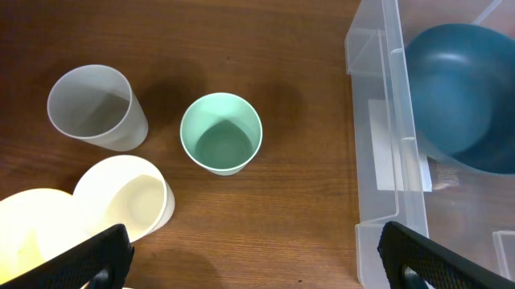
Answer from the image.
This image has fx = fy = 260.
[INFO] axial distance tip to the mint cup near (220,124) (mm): 224
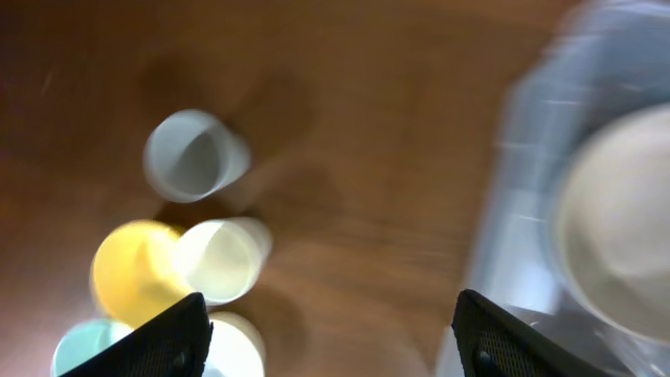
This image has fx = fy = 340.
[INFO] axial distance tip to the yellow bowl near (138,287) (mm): 237
